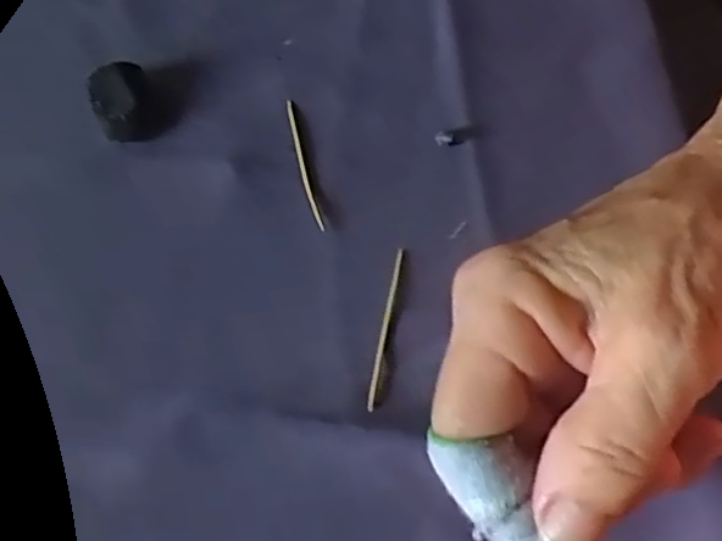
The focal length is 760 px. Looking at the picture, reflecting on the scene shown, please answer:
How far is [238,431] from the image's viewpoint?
9.73 inches

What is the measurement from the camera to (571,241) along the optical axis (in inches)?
7.32

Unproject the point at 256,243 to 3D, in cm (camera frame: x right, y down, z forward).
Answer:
(-3.9, -1.0, 28.3)

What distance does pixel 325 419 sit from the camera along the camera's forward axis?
0.25 m

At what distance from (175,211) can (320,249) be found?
59 millimetres

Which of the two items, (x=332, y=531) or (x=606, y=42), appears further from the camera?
(x=606, y=42)

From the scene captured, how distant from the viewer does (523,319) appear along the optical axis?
0.18m

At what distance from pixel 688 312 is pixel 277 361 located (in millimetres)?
140

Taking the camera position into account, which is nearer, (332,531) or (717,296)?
(717,296)

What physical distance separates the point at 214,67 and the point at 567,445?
0.710ft

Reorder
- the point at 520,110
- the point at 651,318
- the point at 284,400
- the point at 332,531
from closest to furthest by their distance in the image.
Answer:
1. the point at 651,318
2. the point at 332,531
3. the point at 284,400
4. the point at 520,110

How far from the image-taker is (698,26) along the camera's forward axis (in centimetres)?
57.0

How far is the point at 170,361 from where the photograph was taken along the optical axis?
0.27 metres

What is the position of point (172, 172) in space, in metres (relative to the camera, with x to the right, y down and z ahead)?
(-0.073, -0.038, 0.296)

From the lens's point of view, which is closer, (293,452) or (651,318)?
(651,318)

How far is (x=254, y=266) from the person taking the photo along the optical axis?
281 mm

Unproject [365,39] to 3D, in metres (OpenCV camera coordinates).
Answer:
(0.002, -0.098, 0.323)

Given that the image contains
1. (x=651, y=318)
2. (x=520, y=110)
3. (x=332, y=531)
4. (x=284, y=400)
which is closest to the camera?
(x=651, y=318)

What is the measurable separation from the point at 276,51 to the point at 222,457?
6.56 inches

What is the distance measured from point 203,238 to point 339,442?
9.4 centimetres

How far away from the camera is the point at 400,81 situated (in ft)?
1.03

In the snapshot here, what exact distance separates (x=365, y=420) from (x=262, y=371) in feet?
0.13

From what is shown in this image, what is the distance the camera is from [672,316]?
16.6 centimetres
